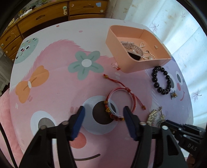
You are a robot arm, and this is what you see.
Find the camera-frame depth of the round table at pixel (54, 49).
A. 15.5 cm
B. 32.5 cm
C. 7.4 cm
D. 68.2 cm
A. 15.5 cm
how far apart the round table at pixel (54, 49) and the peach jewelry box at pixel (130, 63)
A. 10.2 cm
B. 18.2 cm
B. 18.2 cm
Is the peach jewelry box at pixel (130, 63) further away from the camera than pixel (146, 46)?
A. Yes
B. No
B. No
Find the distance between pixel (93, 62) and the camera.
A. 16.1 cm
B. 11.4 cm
A. 16.1 cm
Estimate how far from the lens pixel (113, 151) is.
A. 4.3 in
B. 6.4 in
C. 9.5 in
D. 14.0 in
A. 4.3 in
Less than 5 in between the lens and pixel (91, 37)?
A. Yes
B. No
B. No
